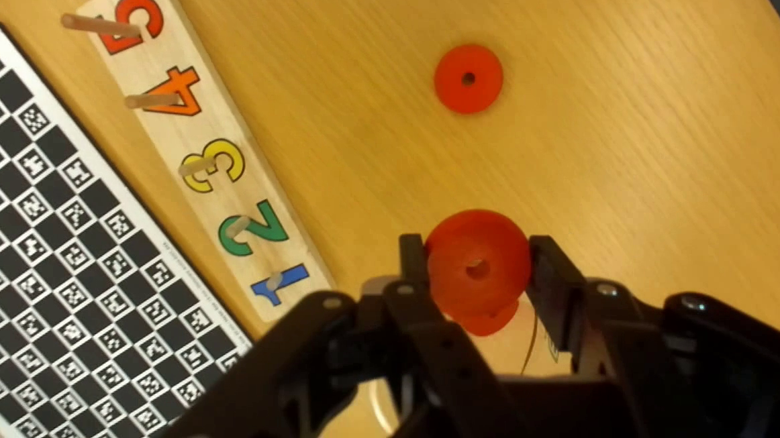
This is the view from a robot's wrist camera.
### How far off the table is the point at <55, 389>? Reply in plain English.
Its height is 0.6 inches.

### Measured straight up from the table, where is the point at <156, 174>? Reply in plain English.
Its height is 0.0 inches.

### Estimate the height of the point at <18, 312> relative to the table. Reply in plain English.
Its height is 0.6 inches.

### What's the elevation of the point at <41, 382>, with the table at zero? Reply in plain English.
It's 0.7 inches up.

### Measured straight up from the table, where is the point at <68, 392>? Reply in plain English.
It's 0.6 inches up.

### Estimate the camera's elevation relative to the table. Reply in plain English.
It's 11.1 inches up.

